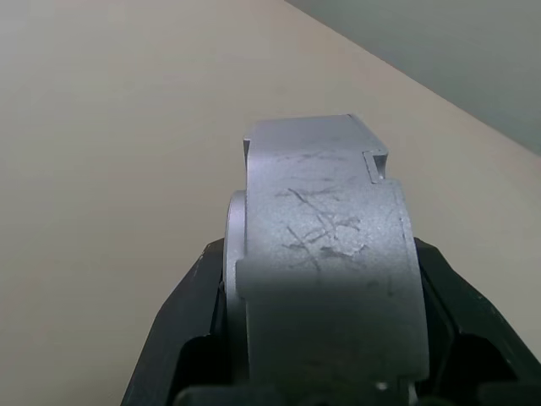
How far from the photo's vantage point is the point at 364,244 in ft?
0.216

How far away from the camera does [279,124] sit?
94 millimetres

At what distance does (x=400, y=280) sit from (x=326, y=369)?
0.85 inches

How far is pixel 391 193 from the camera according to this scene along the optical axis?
2.81 inches

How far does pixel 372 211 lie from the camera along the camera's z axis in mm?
69

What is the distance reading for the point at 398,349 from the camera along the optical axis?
6.1 cm

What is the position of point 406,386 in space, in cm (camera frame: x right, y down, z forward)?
(2.4, 3.2, 5.9)

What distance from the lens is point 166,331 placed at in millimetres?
61

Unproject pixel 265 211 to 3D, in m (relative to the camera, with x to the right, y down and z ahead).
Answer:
(-0.001, 0.001, 0.069)

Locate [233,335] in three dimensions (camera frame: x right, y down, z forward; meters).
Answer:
(-0.007, 0.026, 0.067)

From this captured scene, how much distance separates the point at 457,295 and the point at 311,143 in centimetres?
4.6

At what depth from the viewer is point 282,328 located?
0.201 ft

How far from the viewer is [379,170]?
0.078m

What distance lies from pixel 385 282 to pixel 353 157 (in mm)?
29

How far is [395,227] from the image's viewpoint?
6.8 cm

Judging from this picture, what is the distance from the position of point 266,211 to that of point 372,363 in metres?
0.034
